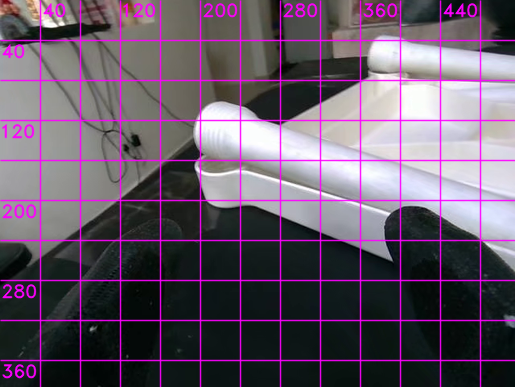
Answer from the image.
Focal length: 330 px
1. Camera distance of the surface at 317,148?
About 21.2 cm.
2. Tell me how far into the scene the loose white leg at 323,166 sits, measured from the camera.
Roughly 20.7 cm.
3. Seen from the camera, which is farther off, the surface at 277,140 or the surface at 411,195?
The farther one is the surface at 277,140.
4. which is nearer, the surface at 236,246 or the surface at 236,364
The surface at 236,364 is the nearer one.
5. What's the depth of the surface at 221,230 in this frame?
That's 26.2 cm.
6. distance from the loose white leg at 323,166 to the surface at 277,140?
Approximately 3.9 cm.
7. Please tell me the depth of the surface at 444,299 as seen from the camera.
7.2 cm or so.
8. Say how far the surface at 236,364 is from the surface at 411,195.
I get 12.9 cm.
